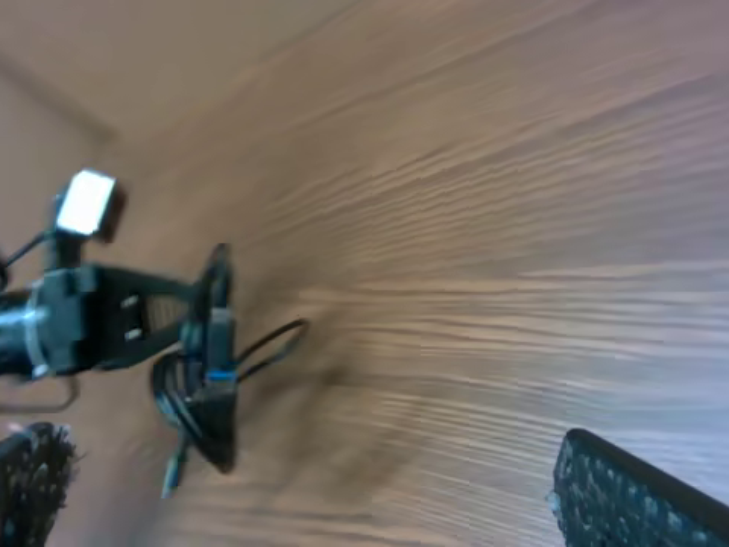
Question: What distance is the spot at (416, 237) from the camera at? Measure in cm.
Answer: 38.8

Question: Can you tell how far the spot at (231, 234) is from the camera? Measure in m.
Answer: 0.550

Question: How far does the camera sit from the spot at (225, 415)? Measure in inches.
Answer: 10.5

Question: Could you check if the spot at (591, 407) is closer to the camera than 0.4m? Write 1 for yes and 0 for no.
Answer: 1

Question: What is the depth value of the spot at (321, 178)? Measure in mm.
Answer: 492

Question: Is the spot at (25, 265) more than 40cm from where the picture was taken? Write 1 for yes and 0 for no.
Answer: 1

